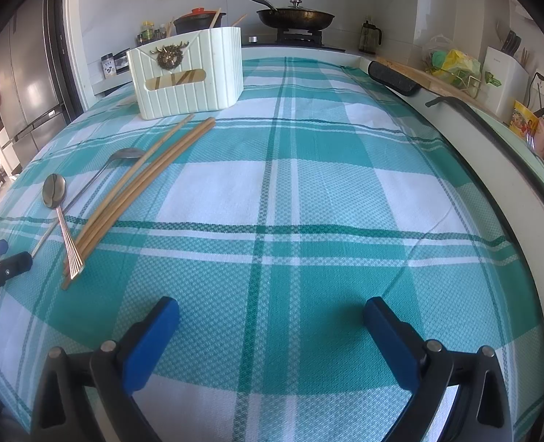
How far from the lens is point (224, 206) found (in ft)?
0.514

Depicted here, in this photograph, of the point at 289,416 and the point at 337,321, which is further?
the point at 337,321

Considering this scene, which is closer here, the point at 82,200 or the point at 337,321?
the point at 337,321

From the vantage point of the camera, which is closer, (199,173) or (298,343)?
(298,343)

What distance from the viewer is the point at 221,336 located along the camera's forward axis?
0.319 feet

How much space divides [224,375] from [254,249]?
2.91 inches

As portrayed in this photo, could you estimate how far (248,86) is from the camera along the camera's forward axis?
14.58 inches

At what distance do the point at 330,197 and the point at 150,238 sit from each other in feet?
0.433

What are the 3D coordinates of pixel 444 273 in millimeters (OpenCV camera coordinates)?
(118, 34, 116)

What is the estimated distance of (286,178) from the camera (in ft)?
0.581

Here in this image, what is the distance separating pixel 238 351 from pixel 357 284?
73 millimetres

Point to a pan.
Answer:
(296, 17)

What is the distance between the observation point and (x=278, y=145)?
212 mm

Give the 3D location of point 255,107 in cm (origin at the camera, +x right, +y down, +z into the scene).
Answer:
(-2.3, -15.9, 28.4)

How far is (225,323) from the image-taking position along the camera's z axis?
4.01 inches

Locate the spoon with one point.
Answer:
(55, 199)

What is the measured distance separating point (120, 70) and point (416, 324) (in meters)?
1.161

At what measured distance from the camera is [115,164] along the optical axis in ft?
0.666

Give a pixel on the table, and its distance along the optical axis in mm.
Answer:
(408, 156), 209 mm

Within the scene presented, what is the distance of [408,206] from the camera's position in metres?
0.157
